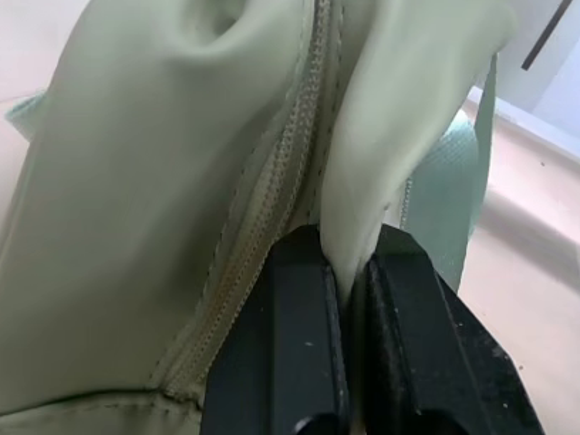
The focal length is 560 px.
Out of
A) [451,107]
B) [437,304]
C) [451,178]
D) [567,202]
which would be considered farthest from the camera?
[567,202]

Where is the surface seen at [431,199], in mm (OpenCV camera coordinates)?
(28, -4, 111)

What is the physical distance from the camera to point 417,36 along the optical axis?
91 millimetres

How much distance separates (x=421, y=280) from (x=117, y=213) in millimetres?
47

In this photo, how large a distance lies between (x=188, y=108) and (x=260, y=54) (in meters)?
0.014

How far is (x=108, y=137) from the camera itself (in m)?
0.084

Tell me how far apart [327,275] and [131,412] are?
0.054 meters

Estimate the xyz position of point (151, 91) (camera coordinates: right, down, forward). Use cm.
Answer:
(-2.1, -1.9, 8.3)

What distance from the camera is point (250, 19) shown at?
3.44 inches

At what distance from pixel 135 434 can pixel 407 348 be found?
65 millimetres

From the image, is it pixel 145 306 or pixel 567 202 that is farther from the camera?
pixel 567 202

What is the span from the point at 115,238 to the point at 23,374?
1.14 inches

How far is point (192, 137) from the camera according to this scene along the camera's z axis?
0.087 meters

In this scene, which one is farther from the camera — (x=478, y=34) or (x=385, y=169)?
(x=478, y=34)

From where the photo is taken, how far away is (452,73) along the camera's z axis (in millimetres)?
91

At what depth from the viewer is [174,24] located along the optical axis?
8.6cm

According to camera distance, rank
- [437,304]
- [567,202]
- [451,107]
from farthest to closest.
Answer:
[567,202] → [451,107] → [437,304]

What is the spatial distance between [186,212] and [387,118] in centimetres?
3.5

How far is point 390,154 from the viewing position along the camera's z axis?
0.081 m

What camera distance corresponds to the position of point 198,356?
0.099 m

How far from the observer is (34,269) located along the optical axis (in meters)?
0.086

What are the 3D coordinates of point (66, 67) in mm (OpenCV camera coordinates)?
(-34, -23, 85)
